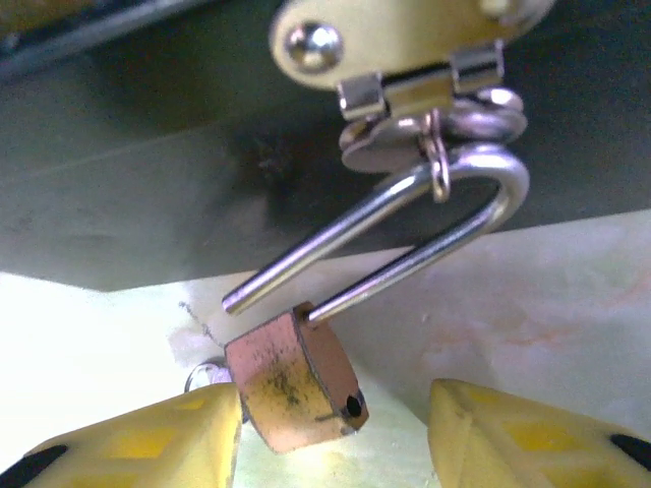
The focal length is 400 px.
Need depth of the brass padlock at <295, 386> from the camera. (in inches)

roughly 3.3 in

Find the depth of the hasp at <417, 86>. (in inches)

roughly 1.6 in

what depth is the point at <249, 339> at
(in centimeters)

roughly 9.1 cm

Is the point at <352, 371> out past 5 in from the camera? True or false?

false

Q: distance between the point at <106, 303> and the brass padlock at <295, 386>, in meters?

roughly 0.085 m

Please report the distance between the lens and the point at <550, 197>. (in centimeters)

roughly 8.1 cm

